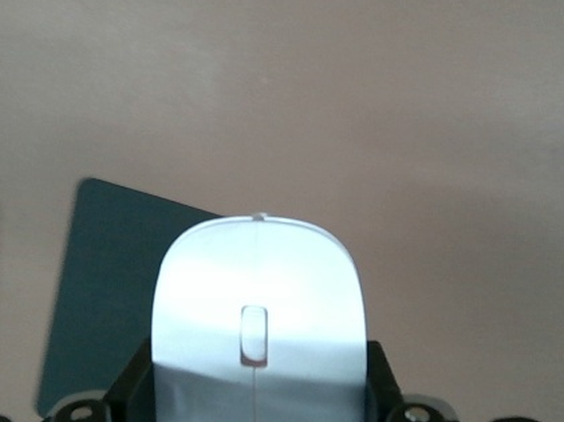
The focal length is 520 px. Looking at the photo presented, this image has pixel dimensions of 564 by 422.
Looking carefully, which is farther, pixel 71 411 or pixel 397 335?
pixel 397 335

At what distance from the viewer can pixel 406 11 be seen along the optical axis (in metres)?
0.342

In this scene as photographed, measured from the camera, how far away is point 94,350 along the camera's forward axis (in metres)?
0.418

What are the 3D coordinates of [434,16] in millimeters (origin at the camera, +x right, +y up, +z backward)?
(103, 131, -341)

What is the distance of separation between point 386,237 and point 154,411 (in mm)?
258

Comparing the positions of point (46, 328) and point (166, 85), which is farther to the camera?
point (46, 328)

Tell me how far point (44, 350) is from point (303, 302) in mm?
360

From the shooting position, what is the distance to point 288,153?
37.1 cm

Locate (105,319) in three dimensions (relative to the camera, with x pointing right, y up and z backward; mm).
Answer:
(-138, -84, -411)

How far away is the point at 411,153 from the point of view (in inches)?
14.28

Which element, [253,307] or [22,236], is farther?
[22,236]

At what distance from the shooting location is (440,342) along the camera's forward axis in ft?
1.282

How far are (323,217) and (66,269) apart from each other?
7.97 inches

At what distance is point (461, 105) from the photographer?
0.352 metres

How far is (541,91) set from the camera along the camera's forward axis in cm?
34.6

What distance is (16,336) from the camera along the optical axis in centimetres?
42.3

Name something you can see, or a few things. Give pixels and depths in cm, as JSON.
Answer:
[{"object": "white mouse", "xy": [257, 361], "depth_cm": 13.6}]

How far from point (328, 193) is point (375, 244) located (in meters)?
0.051
